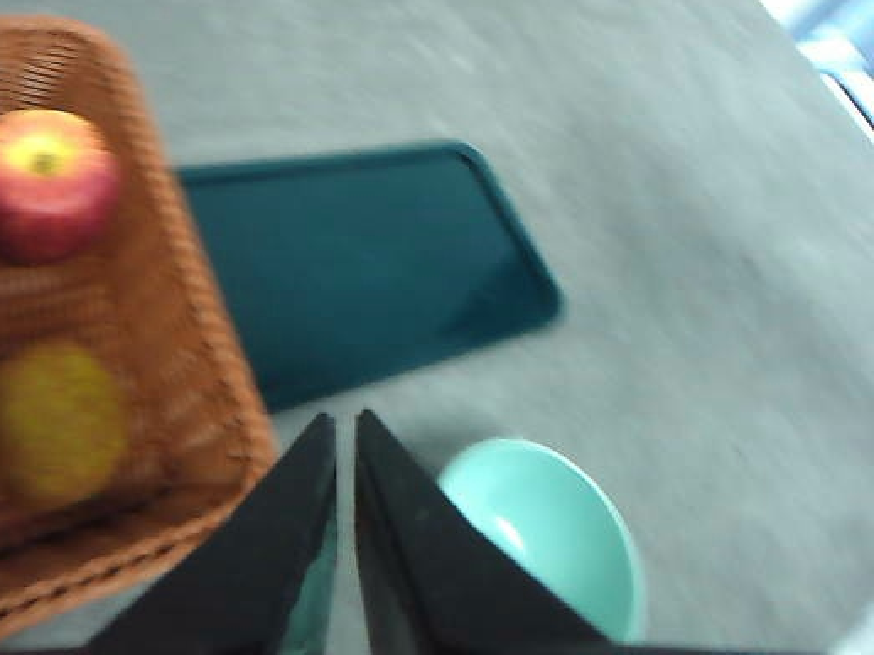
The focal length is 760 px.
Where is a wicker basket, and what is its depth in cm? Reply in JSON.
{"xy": [172, 301], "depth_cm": 37.3}
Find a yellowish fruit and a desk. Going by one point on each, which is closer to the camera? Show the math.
Yellowish fruit: at (58, 419), depth ≈ 31.8 cm
Desk: at (505, 31), depth ≈ 71.6 cm
Comparison: 31.8 < 71.6
Answer: yellowish fruit
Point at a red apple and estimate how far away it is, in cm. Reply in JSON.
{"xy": [41, 181], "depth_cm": 35.1}
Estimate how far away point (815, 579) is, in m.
0.51
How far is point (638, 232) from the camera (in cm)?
63.4
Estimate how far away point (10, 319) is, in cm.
37.8
